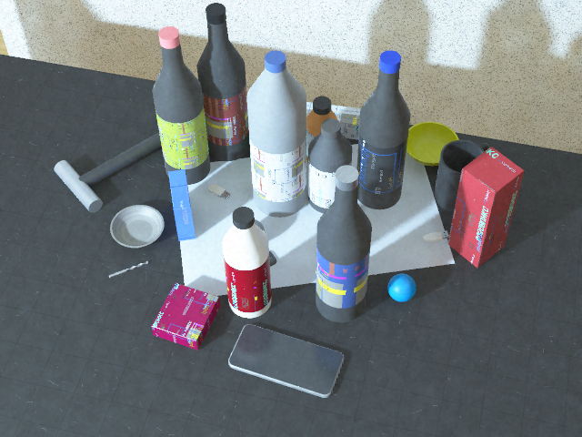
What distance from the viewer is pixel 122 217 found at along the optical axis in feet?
5.29

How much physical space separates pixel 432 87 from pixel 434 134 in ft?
1.22

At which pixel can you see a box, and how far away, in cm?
[185,316], 147.6 cm

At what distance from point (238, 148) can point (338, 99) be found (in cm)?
53.0

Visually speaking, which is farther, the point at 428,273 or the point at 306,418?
the point at 428,273

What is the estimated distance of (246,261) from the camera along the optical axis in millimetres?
1388

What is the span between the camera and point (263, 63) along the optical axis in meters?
2.12

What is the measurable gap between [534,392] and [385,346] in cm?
22.3

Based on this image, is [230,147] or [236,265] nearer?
[236,265]

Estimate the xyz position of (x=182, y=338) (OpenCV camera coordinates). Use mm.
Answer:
(-160, 176, 1459)

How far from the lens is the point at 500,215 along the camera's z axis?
148.0 centimetres

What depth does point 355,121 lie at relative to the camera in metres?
1.70

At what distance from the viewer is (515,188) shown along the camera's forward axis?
145.4 centimetres

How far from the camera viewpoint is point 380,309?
1511 mm

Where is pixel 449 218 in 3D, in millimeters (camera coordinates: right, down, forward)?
(258, 1, 1615)

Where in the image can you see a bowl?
(136, 226)

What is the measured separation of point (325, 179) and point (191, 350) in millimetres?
337

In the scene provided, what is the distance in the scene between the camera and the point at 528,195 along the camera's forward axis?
1644mm

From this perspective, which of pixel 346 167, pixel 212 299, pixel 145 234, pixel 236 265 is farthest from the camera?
pixel 145 234
